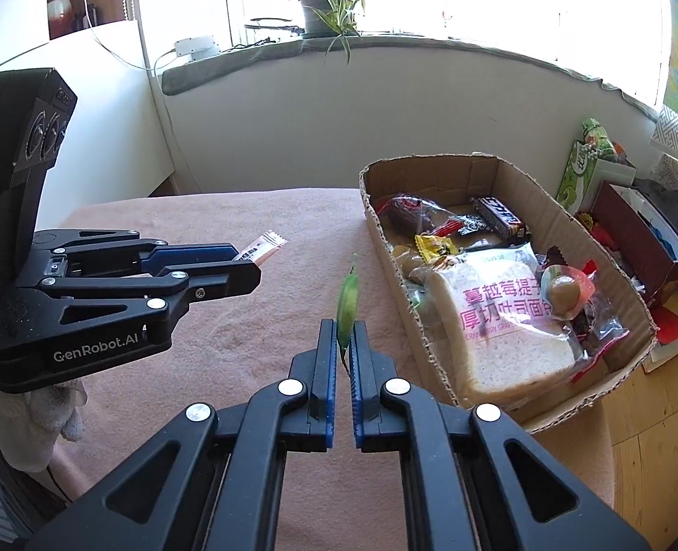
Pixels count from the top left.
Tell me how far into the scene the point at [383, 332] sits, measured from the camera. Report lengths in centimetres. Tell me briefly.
I'd say 21.5 cm.
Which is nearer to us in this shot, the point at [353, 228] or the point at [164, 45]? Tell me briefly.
Pretty sure it's the point at [353, 228].
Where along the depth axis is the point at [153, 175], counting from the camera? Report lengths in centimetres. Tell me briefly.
Its depth is about 70.5 cm.
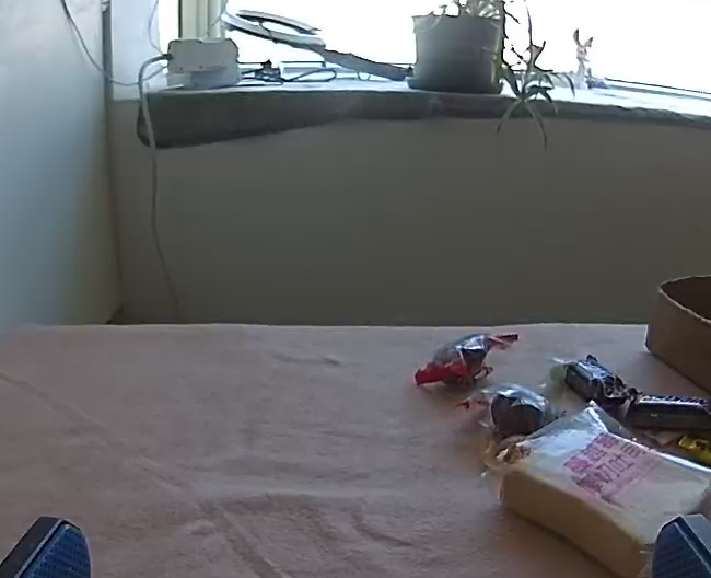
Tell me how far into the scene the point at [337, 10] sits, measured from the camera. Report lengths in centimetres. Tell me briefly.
I'd say 159.5 cm.
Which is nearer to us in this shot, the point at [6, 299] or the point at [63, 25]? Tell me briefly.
Pretty sure it's the point at [6, 299].
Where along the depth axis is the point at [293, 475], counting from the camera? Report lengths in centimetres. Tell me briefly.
Its depth is about 40.8 cm.
